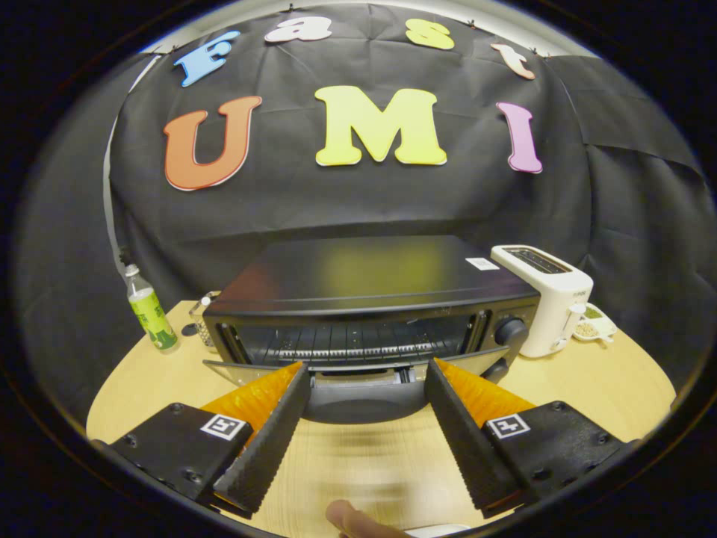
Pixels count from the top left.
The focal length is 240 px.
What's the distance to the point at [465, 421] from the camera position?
It's about 7.0cm away.
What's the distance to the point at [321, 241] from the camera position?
It's about 37.3cm away.
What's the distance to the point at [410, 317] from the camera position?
It's about 18.9cm away.
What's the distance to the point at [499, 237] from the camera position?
It's about 64.5cm away.
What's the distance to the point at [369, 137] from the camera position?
It's about 53.3cm away.
